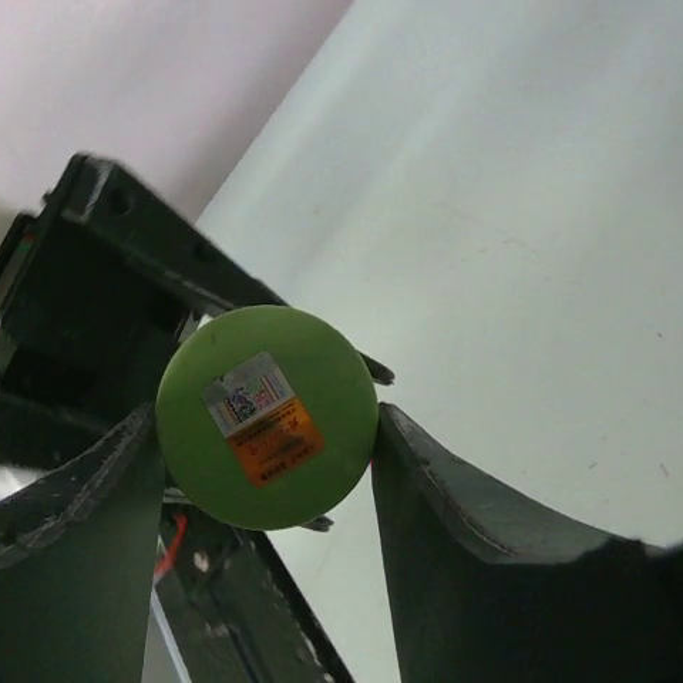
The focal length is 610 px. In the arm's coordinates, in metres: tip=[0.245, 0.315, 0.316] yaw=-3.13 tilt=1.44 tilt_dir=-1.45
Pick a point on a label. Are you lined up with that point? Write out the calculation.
Label: at (261, 416)
Going straight down, the gripper lands at: (609, 570)
Gap right in the image: about 0.012 m (as if seen from straight overhead; perspective puts the point's pixel left of the landing spot)
Gap up in the image: about -0.010 m (as if seen from straight overhead; perspective puts the point's pixel above the landing spot)
Image right, in the arm's axes = (cos(yaw), sin(yaw)) = (cos(-3.13), sin(-3.13)) = (-1.000, -0.012)
Image up, in the arm's axes = (-sin(yaw), cos(yaw)) = (0.012, -1.000)
Move = gap right * image right + gap up * image up = 0.012 * (-1.000, -0.012) + (-0.010) * (0.012, -1.000) = (-0.012, 0.010) m
New position = tip + move = (0.245, 0.315) + (-0.012, 0.010) = (0.233, 0.325) m
Distance to move = sqrt((-0.012)^2 + 0.010^2) = 0.016 m
Lined up (within 0.02 m)? 0.016 < 0.02, so yes
